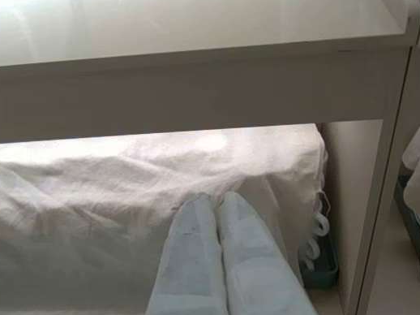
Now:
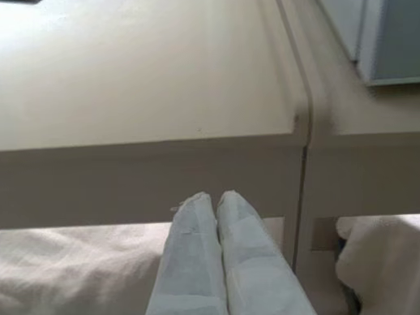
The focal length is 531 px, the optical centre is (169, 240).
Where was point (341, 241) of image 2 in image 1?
[408, 171]
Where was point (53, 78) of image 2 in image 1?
[174, 4]
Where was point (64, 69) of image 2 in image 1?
out of view
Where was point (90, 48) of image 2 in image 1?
out of view
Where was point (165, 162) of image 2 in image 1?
[289, 64]
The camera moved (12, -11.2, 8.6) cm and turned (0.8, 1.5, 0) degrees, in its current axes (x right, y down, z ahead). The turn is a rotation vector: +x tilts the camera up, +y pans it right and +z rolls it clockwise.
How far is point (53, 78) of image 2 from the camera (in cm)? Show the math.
Same point in image 1: (174, 4)
Lens distortion: small
With the camera's turn undone = (174, 4) rotated by (-0.8, -1.5, 0) degrees = (160, 13)
Parallax in x = 160 - 53 = 107 px
Pixels from centre = 160 - 169 = -9 px
Depth = (focal length * move right - pixels from centre * move ahead) / parallax = (531 * 12 - (-9) * 8.6) / 107 = (6372 - (-77.4)) / 107 = 6449.4 / 107 = 60.3 cm
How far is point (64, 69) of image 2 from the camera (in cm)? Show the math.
Same point in image 1: out of view, so can't triangulate
Estimated depth ~ 61.7 cm
